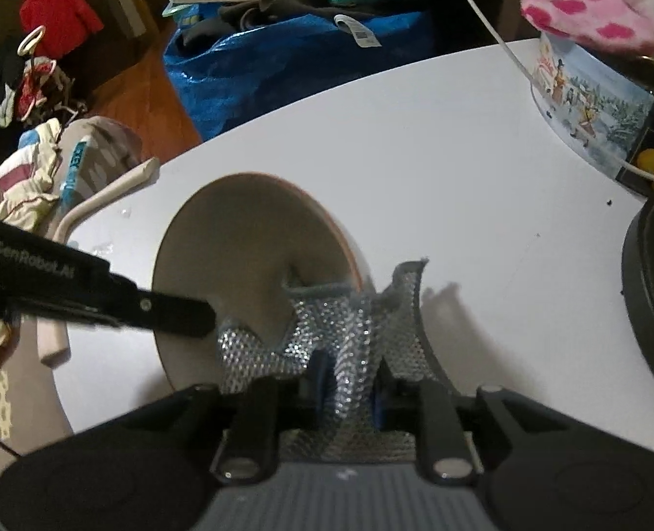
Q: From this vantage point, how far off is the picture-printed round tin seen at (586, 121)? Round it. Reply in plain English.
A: Its depth is about 21 centimeters.
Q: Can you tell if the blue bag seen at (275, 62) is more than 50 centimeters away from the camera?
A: no
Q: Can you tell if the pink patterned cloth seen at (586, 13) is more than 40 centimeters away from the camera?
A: no
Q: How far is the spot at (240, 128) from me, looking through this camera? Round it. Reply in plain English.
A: It's about 31 centimeters away.
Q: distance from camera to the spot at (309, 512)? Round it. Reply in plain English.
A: About 4 centimeters from the camera.
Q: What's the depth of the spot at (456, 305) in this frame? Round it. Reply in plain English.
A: Its depth is about 19 centimeters.
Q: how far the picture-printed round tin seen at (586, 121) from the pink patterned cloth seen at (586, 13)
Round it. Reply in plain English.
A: I get 9 centimeters.
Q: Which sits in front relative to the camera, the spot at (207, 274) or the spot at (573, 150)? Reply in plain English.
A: The spot at (207, 274), I think.
